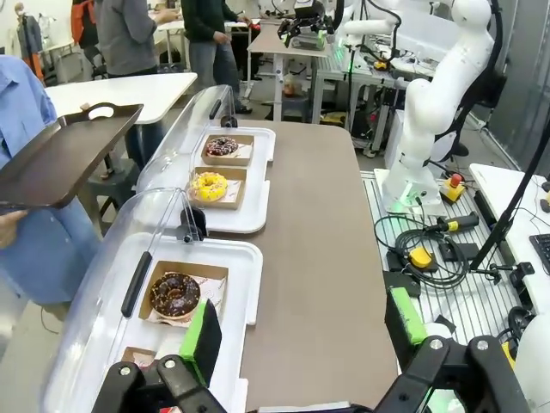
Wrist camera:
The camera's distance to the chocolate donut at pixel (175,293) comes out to 542 mm.
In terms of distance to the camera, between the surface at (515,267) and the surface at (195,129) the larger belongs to the surface at (515,267).
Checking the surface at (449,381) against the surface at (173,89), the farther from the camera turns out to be the surface at (173,89).
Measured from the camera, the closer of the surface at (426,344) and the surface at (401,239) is the surface at (426,344).
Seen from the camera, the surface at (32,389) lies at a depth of 1033 mm.
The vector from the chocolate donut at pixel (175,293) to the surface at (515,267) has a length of 978 mm.
